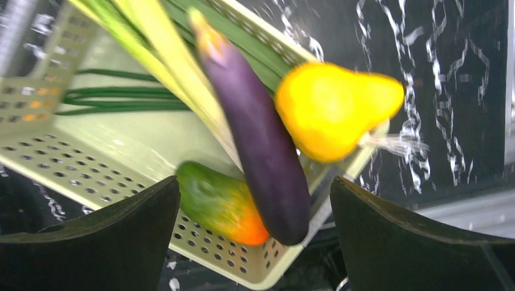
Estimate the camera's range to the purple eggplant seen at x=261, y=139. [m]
approx. 0.197m

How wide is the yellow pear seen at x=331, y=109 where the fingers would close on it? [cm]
approx. 6.6cm

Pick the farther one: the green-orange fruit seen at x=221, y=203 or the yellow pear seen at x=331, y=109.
the green-orange fruit

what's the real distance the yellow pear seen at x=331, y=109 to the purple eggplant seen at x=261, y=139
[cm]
approx. 5.6cm

